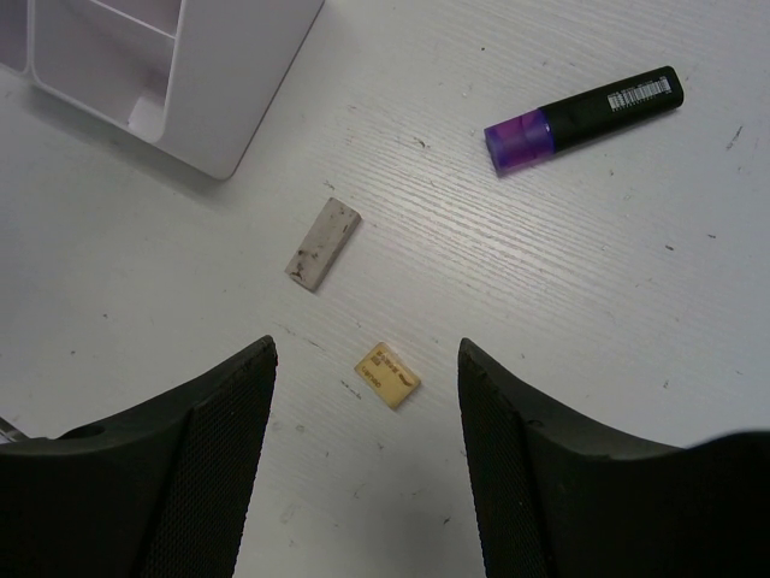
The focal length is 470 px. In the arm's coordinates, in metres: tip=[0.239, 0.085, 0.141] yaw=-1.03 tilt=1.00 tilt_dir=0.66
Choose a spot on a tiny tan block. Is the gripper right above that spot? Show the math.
Tiny tan block: pixel (380, 367)
Spot straight below the gripper: (416, 347)
Error right in the image ≈ -0.019 m
Error up in the image ≈ -0.011 m
Image right, in the arm's axes = (cos(yaw), sin(yaw)) = (cos(-1.03), sin(-1.03)) = (0.515, -0.857)
Image up, in the arm's axes = (-sin(yaw), cos(yaw)) = (0.857, 0.515)
Move = error right × image right + error up × image up = -0.019 × (0.515, -0.857) + (-0.011) × (0.857, 0.515) = (-0.019, 0.011) m
Goal = tip + move = (0.239, 0.085) + (-0.019, 0.011) = (0.220, 0.096) m
Distance to move = √((-0.019)² + 0.011²) = 0.022 m
Lined up (within 0.02 m)? 0.022 ≥ 0.02, so no
